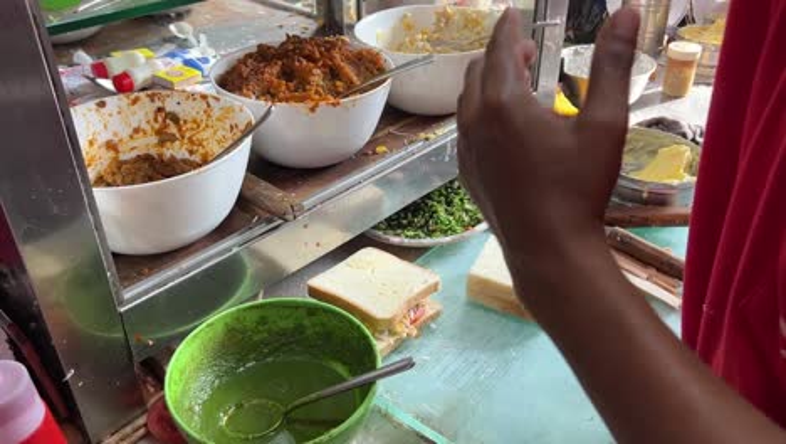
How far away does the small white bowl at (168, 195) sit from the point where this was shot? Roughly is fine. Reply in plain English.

It's about 106 cm away.

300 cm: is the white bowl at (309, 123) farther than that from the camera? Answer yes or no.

no

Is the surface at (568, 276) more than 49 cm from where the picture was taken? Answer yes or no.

yes

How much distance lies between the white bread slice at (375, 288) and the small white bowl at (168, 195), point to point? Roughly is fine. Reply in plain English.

They're about 26 cm apart.

